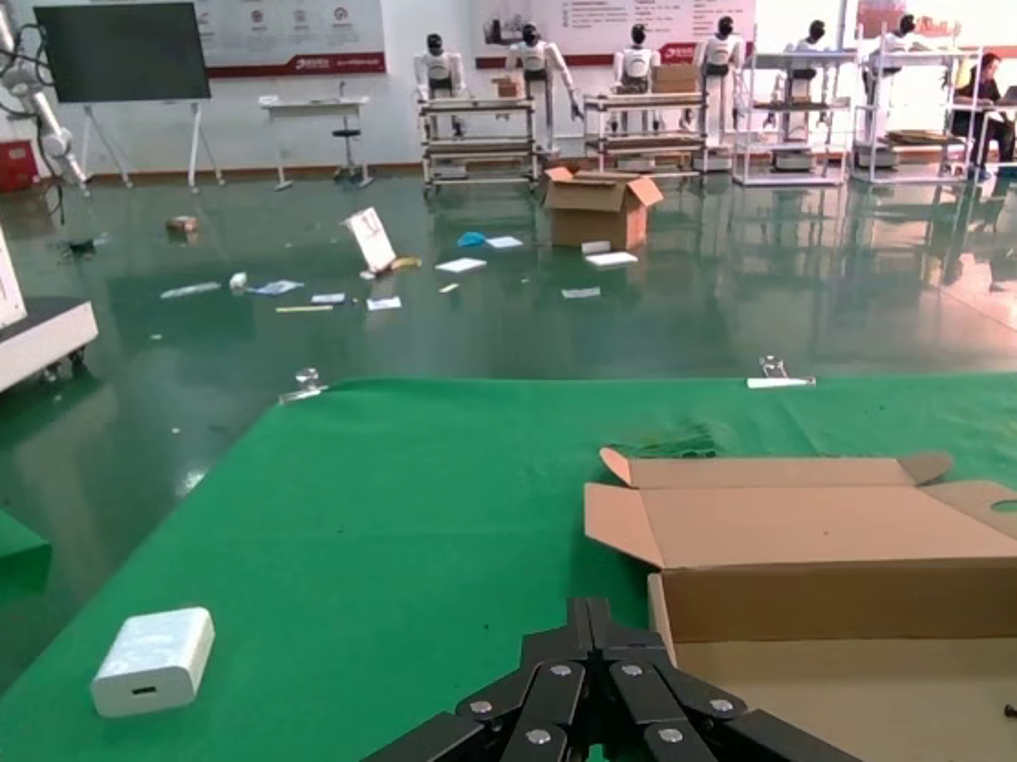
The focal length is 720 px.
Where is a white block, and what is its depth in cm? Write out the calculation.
Position in the image: (152, 658)
Edge pixels: (144, 614), (160, 710)
Apparent span = √((160 - 144)² + (710 - 614)²) = 97 px
Real span ≈ 6.2 cm
Distance = focal length × real span / apparent span = 720 × 6.2 / 97 = 46.0 cm
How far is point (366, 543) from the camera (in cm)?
57.4
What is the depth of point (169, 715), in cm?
42.2
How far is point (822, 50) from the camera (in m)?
5.04
